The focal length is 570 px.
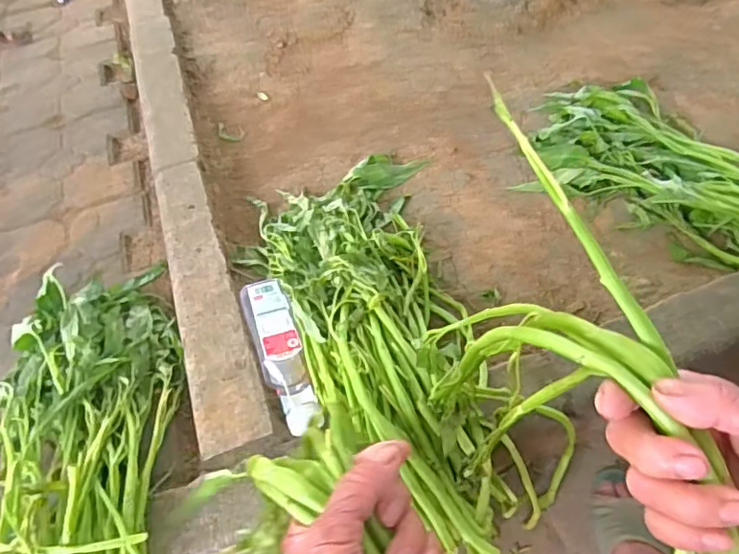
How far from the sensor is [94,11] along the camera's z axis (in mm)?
1335

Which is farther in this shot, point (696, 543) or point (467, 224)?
point (467, 224)

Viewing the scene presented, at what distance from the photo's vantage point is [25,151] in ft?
3.417

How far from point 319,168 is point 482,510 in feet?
1.973

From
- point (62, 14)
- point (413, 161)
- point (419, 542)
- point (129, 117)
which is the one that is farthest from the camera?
point (62, 14)

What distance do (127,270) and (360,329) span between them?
39.8 centimetres

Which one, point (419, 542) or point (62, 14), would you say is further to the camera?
point (62, 14)

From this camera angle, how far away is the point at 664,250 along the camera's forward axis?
768 millimetres

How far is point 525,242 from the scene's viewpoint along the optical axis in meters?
0.799

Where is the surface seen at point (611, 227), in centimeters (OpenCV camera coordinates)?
(34.8, -7.1, 79.5)

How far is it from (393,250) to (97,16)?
3.304ft

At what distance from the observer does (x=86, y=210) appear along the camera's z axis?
0.935m

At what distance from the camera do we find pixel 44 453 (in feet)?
2.215

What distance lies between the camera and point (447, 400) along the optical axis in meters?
0.493

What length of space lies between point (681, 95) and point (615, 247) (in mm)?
383

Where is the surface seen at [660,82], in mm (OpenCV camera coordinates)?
(505, -336, 951)

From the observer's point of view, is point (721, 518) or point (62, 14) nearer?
point (721, 518)

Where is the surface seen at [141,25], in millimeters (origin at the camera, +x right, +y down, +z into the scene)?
(-469, -519, 1195)

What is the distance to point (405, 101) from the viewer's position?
103.7 centimetres

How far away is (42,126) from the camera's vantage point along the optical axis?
1084mm

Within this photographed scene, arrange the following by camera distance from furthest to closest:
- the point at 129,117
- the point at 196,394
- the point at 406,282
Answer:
the point at 129,117, the point at 406,282, the point at 196,394

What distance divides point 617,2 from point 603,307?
768mm

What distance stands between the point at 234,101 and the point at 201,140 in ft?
0.379
